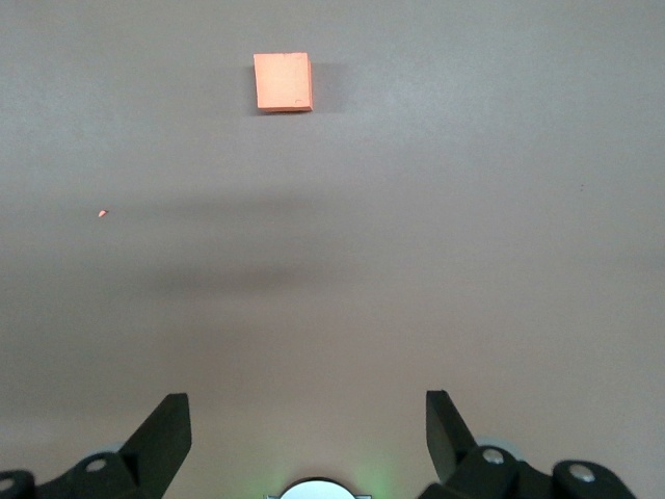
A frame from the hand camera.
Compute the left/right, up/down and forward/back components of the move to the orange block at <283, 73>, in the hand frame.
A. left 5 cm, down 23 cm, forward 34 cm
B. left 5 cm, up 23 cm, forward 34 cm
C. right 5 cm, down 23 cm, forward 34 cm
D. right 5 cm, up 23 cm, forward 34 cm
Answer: B. left 5 cm, up 23 cm, forward 34 cm
